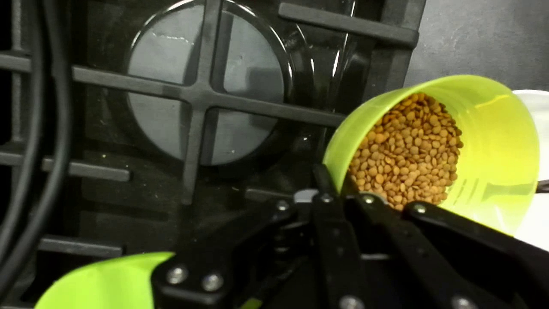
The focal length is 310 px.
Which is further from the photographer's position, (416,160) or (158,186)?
(158,186)

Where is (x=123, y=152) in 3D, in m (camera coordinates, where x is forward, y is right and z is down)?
(0.273, -0.132, -0.002)

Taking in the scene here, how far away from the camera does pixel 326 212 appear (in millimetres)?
117

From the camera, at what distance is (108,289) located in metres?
0.13

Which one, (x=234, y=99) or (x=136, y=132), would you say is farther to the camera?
(x=136, y=132)

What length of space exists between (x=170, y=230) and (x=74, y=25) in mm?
188

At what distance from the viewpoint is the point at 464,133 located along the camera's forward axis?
19.9cm

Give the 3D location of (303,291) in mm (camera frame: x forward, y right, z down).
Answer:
(82, 7, 36)

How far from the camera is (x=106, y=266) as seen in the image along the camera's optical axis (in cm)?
13.0

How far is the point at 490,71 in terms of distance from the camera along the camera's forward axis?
0.31 m

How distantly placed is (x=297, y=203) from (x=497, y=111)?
0.13 metres

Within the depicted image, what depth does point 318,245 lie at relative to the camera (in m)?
0.09

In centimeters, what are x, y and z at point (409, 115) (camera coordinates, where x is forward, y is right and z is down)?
(19.1, 8.2, -2.4)

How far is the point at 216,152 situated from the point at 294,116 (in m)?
0.07

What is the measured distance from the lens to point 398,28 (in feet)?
0.64

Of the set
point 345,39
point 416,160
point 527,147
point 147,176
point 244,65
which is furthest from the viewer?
point 147,176

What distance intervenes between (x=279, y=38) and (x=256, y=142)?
0.09 m

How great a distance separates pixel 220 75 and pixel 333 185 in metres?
0.12

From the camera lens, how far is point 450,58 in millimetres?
304

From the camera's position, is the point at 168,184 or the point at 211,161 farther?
the point at 168,184

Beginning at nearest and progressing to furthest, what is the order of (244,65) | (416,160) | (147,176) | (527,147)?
(527,147)
(416,160)
(244,65)
(147,176)

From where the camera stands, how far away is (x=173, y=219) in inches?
11.52

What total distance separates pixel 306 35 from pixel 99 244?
22.1 centimetres
